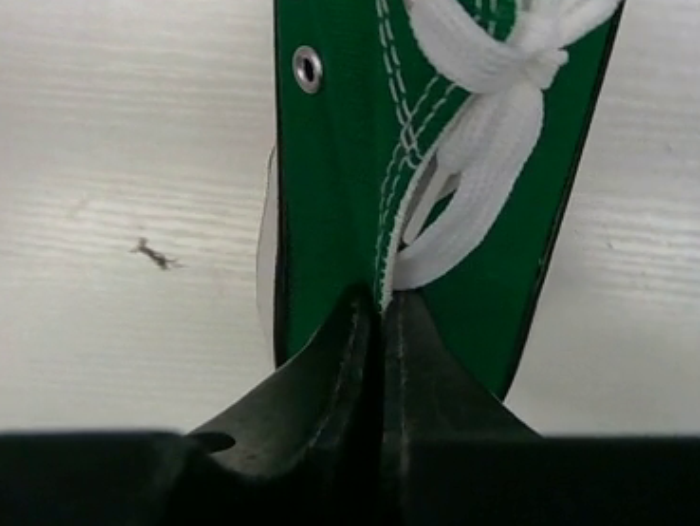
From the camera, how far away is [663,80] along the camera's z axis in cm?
20.6

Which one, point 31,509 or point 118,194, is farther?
point 118,194

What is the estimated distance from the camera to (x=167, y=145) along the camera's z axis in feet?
0.761

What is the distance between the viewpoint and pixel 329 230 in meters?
0.142

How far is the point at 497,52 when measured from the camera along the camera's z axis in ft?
0.321

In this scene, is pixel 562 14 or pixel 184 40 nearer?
pixel 562 14

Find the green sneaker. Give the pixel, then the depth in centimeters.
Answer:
[425, 29], 10.4 centimeters

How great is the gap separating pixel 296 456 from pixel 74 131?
0.630 ft

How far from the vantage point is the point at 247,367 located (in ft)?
0.820

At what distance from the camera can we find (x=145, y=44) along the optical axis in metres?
0.224

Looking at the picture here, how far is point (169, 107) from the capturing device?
22.8 centimetres

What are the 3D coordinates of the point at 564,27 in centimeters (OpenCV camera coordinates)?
(2.9, -3.2, 9.8)

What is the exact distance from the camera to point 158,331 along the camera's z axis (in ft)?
0.823

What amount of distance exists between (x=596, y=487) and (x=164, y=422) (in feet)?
0.810

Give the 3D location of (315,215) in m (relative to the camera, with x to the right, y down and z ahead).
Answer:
(-0.006, -0.009, 0.144)

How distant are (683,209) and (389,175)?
133 millimetres

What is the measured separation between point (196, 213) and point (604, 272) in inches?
5.00

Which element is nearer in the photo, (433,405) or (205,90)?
(433,405)
